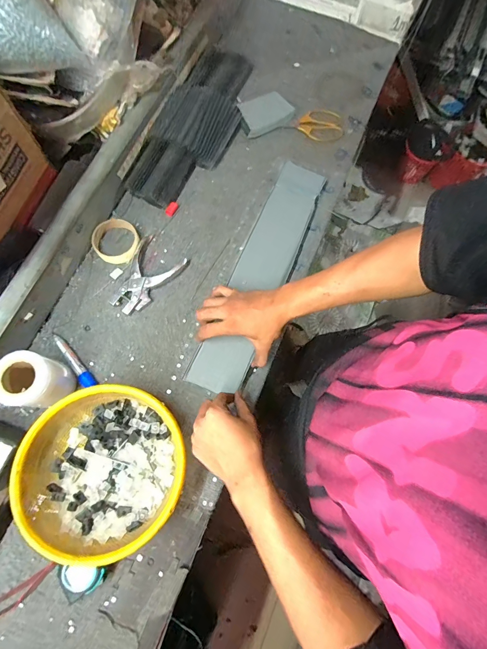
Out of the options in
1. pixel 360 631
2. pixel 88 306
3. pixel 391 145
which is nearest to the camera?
pixel 360 631

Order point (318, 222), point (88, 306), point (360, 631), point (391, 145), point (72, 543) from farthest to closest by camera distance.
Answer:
point (391, 145), point (318, 222), point (88, 306), point (72, 543), point (360, 631)

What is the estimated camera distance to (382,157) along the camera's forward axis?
1667mm

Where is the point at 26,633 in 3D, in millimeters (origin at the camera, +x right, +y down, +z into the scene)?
(-310, 441, 464)

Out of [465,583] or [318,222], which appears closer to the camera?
[465,583]

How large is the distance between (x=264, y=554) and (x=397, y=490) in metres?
0.21

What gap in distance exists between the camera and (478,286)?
376mm

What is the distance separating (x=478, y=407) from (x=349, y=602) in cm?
27.3

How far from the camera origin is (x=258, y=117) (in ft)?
2.38

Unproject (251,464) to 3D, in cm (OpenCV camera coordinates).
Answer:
(1.0, 17.9, 41.7)

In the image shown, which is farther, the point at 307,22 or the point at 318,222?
the point at 307,22

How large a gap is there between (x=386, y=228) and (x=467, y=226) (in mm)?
1469

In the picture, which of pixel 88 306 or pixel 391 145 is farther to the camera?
pixel 391 145

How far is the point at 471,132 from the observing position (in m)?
1.53

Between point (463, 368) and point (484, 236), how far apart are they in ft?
0.64

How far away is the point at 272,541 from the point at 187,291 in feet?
1.41

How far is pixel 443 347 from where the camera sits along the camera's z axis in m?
0.26

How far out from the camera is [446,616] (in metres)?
0.19

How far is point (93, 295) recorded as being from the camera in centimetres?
61.6

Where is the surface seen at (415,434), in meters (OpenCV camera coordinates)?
(0.135, 0.087, 0.257)

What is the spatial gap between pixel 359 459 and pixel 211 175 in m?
0.62

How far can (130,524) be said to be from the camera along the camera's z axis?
0.47m

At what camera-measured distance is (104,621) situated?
475 mm
